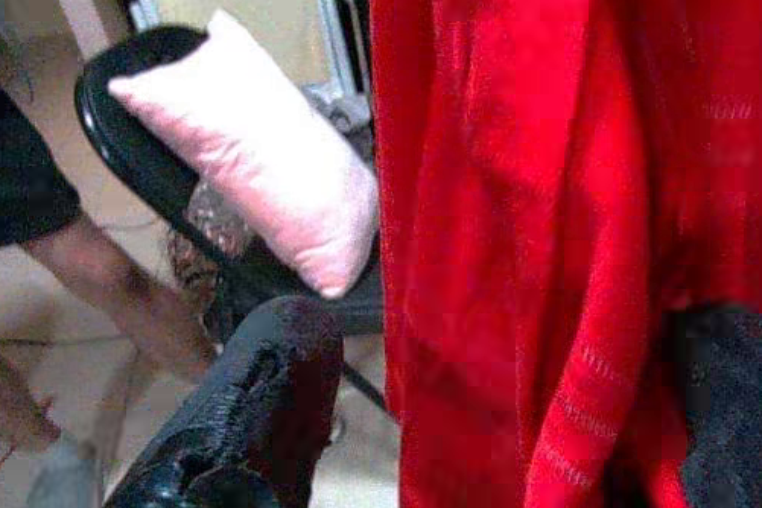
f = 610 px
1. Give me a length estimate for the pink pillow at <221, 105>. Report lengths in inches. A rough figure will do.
Estimated 14 inches.
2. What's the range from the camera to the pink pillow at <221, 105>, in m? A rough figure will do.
It's roughly 0.77 metres from the lens.
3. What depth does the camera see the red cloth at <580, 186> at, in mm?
Its depth is about 80 millimetres.
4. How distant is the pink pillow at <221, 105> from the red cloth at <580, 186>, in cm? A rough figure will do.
About 79 centimetres, straight-line.
